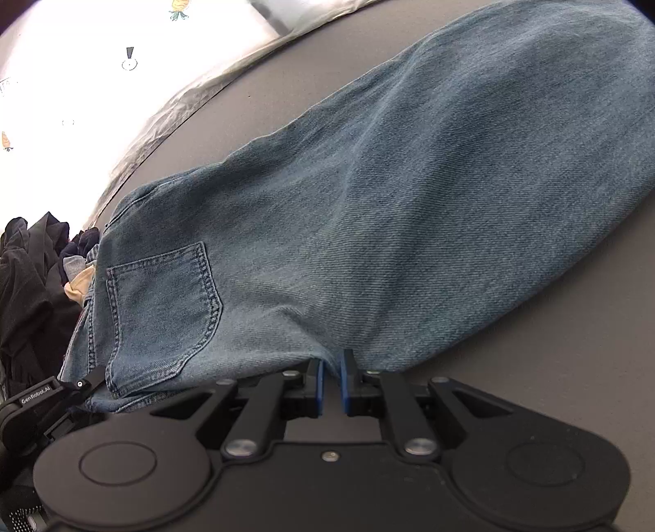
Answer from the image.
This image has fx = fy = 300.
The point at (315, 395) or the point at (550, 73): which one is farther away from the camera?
point at (550, 73)
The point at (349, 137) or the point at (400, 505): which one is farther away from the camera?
point at (349, 137)
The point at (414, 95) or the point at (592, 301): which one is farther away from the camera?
point at (414, 95)
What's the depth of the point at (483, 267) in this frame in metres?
0.146
